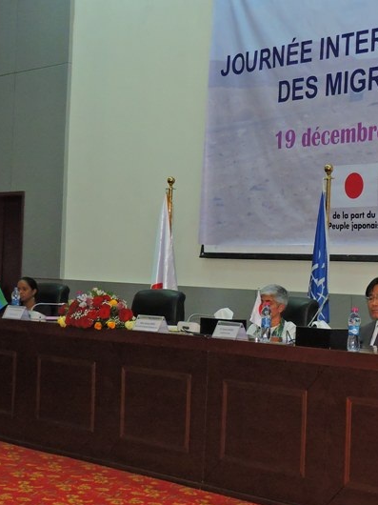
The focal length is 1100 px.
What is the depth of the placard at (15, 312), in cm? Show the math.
Edges: (2, 314), (29, 317)
Real span across the line of sight ≈ 20.1 cm
Apparent span = sqrt((29 - 2)^2 + (317 - 314)^2) = 27 px
Distance = focal length * real span / apparent span = 1100 * 20.1 / 27 = 818.9 cm
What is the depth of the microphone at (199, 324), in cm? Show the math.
Edges: (177, 323), (216, 324)
Real span across the line of sight ≈ 25.1 cm
Apparent span = sqrt((216 - 177)^2 + (324 - 323)^2) = 39 px
Distance = focal length * real span / apparent span = 1100 * 25.1 / 39 = 707.9 cm
